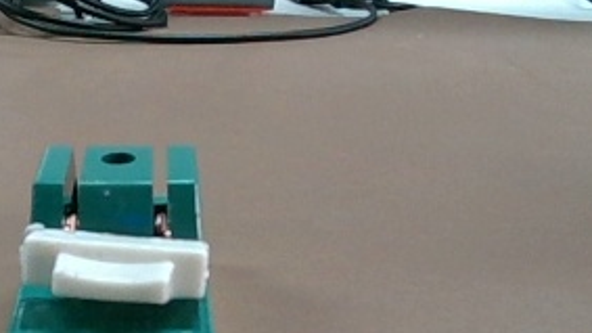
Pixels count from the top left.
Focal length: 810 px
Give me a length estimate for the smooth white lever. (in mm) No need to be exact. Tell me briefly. Approximately 39 millimeters.
